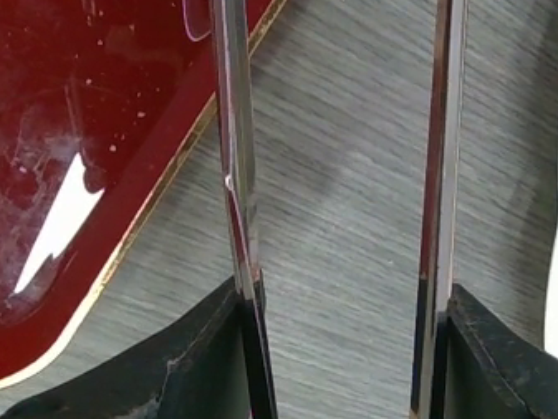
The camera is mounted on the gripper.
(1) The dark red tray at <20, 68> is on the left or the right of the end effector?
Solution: left
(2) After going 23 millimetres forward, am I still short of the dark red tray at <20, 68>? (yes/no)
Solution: yes
